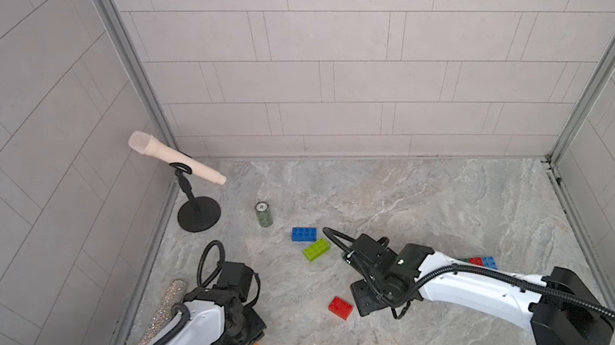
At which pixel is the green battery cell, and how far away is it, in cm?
(263, 210), 101.1 cm
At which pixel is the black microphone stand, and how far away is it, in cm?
(199, 214), 105.7 cm
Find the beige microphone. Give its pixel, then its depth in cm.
(145, 142), 84.3 cm
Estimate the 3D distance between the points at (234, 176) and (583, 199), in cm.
99.9
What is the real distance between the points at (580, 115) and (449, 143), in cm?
35.9
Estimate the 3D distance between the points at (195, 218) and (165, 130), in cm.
28.7
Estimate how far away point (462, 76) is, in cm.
103.5
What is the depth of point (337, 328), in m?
0.878
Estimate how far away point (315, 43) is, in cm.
96.1
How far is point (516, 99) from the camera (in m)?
1.095
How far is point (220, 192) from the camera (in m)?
1.129
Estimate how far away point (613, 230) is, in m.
0.994
